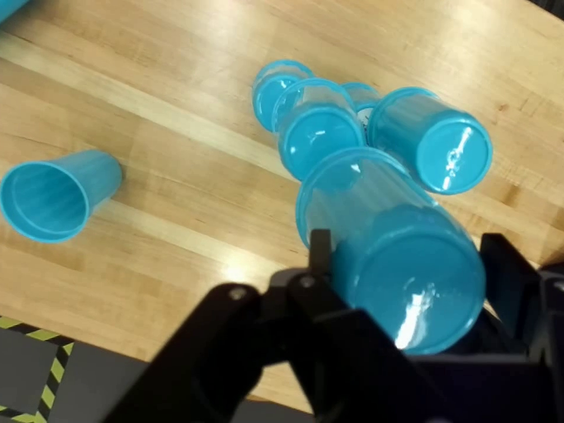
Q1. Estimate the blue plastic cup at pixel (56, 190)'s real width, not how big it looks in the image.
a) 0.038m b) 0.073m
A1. b) 0.073m

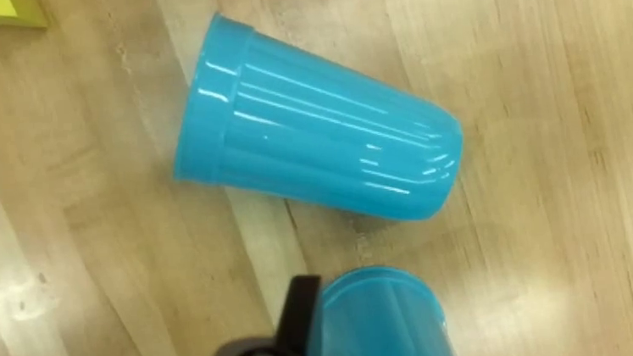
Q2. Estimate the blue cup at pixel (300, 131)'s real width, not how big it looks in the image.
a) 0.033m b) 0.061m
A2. b) 0.061m

